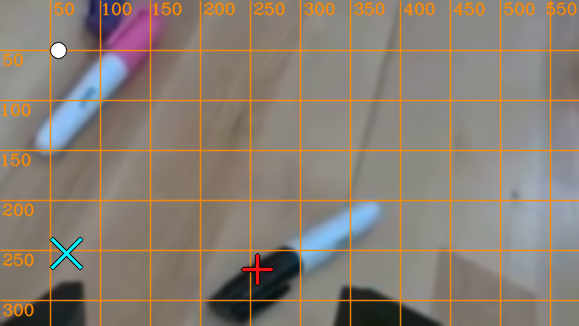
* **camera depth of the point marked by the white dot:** 25 cm
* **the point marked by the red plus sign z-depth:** 22 cm
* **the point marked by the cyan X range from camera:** 20 cm
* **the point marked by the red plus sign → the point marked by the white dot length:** 12 cm
